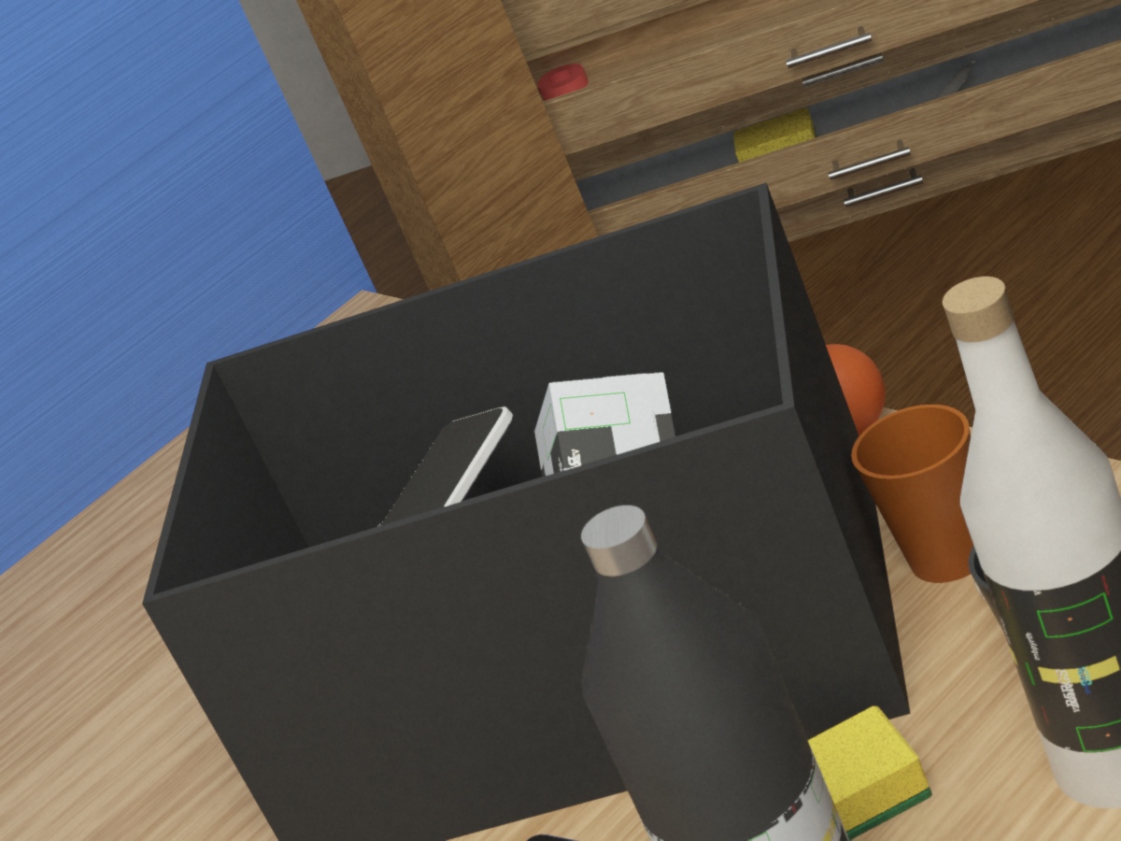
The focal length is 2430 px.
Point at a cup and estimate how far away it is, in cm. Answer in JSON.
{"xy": [923, 493], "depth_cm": 142.8}
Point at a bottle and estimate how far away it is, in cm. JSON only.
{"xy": [1044, 546], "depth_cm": 117.9}
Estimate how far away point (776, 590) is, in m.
1.343
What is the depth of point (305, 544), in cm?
163.8
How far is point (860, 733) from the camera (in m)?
1.342
